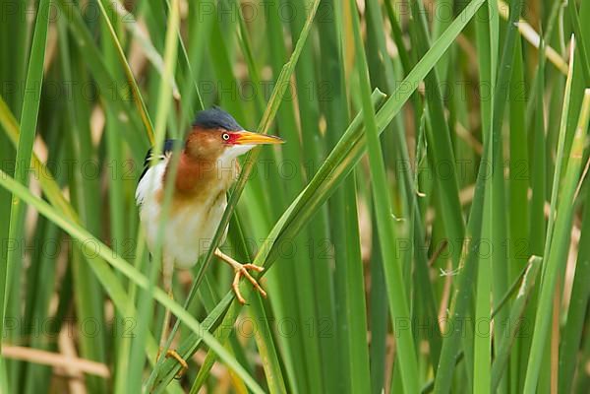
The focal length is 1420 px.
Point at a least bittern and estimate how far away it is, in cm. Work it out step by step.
Position in the image: (195, 195)
Opposite edges: (167, 355), (214, 108)
Apparent size = √((214 - 167)² + (355 - 108)²) = 251 px
Physical size ≈ 21.5 cm
Distance from the camera = focal length · physical size / apparent size = 1420 · 21.5 / 251 = 121.6 cm
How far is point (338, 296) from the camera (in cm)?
108.3
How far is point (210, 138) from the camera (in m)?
1.179
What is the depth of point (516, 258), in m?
1.114
